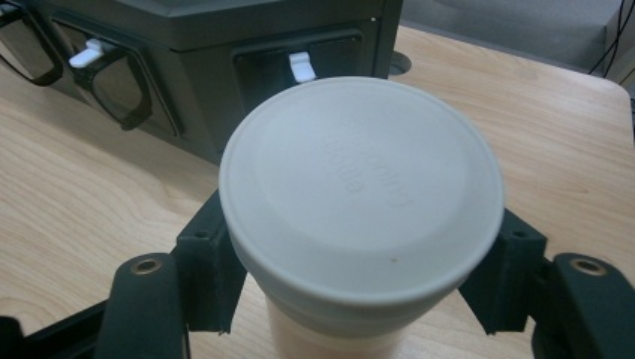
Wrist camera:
At what distance from the camera does the spot at pixel (x=256, y=78) appear (cm)? Number only. 18.8
Find the distance between the spot at pixel (x=81, y=32) and the spot at pixel (x=256, y=78). Give it in cm. Number only. 11.0
Is the spot at pixel (x=48, y=261) out past 10 cm from the camera? Return a boolean. true
What's the distance from my viewpoint to the spot at pixel (x=81, y=32) (cm)? Number only. 19.3
Quick one: depth of the spot at pixel (x=438, y=231) (cm)? Number only. 5.9
